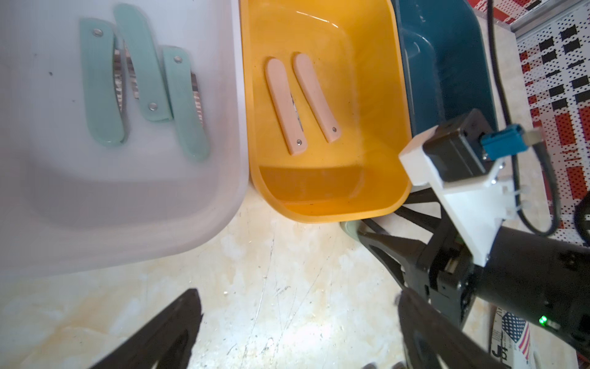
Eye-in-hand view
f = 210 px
The gripper is lined up with the white bin located at (128, 191) once it moves 14 centimeters left and 1 centimeter up.
The approach depth from the fingertips to the white bin located at (128, 191) is about 8 centimeters.
